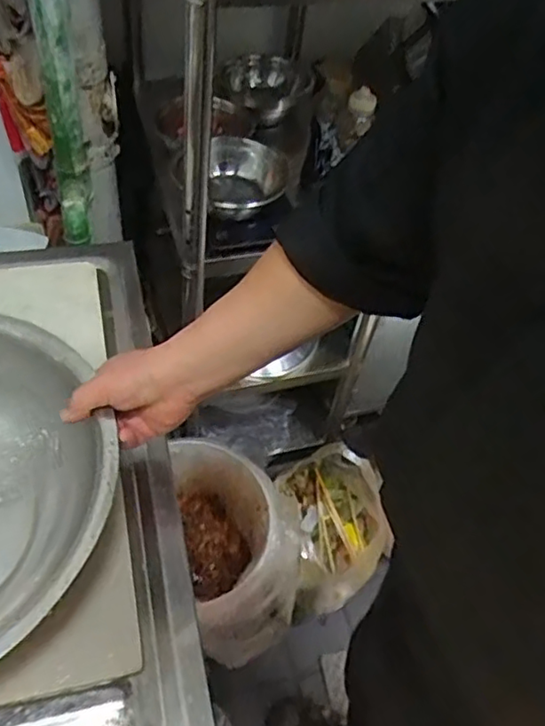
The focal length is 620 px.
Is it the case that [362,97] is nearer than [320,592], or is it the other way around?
[362,97]

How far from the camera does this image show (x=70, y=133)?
0.885 m

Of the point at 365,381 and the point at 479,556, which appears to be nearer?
the point at 479,556

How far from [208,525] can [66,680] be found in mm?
743

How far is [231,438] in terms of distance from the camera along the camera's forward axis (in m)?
1.500

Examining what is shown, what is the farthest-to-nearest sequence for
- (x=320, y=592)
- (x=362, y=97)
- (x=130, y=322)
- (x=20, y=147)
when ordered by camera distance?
(x=320, y=592)
(x=20, y=147)
(x=362, y=97)
(x=130, y=322)

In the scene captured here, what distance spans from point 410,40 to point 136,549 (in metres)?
0.924

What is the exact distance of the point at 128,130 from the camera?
50.61 inches

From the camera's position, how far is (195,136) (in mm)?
783

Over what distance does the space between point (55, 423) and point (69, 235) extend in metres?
0.365

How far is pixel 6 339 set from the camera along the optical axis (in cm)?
66.2

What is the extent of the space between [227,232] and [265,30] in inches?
20.49

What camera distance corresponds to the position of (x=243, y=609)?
3.611 feet

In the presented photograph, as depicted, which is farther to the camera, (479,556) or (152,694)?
(152,694)

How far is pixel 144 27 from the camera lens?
134.3cm

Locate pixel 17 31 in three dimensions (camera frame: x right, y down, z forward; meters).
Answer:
(-0.414, -0.536, 0.933)

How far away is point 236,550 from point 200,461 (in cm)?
19.4

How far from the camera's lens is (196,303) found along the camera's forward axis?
1005 millimetres

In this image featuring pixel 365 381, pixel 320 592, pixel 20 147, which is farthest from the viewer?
pixel 365 381

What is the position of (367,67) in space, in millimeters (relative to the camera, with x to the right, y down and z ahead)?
(186, -580, 1175)

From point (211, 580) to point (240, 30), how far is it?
3.476 feet

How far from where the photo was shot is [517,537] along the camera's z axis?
0.255 meters

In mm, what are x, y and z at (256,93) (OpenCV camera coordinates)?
(-32, -544, 1205)
